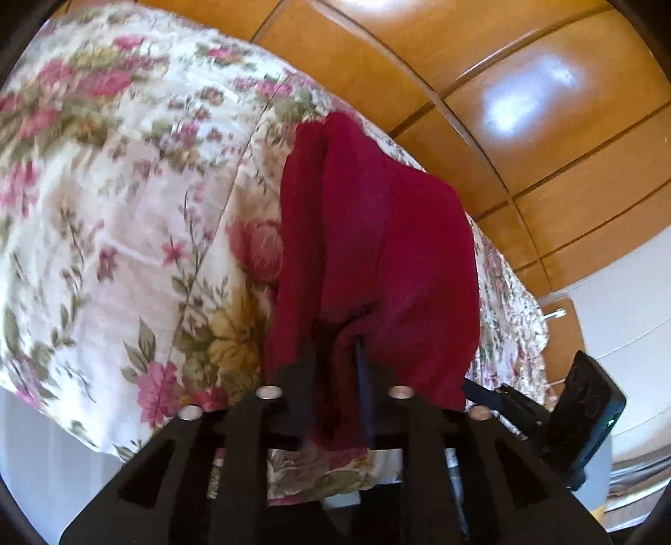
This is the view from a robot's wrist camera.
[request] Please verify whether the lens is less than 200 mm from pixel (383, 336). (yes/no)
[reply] yes
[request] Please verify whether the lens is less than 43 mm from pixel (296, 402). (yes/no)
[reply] no
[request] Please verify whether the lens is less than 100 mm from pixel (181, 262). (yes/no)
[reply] no
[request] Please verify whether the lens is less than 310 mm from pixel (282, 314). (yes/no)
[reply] yes
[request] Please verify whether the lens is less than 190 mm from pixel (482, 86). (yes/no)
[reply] no
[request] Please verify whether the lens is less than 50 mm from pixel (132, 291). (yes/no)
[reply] no
